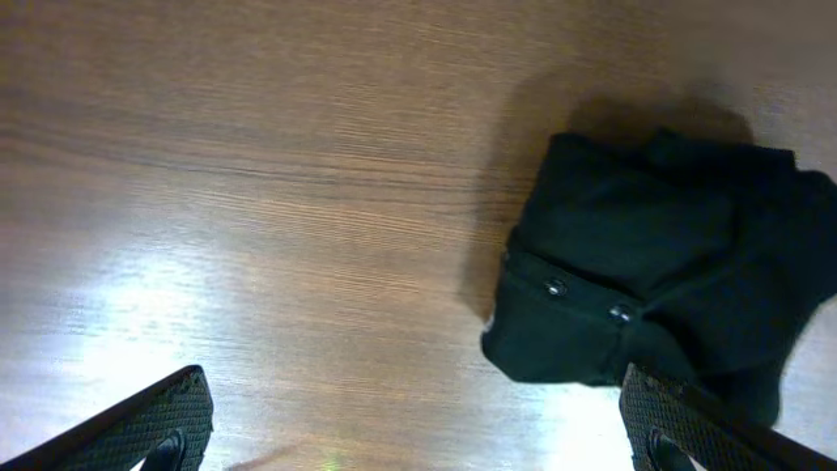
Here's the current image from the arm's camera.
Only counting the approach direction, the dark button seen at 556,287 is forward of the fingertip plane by 15.4 cm.
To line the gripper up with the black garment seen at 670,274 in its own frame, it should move 14.5 cm to the right and 5.5 cm down.
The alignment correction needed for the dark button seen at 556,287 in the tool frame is 8.6 cm to the right and 7.3 cm down.
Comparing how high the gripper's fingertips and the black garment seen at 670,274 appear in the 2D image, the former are lower.
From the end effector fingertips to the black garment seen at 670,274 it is 20.9 cm.
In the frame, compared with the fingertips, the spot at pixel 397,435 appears lower.
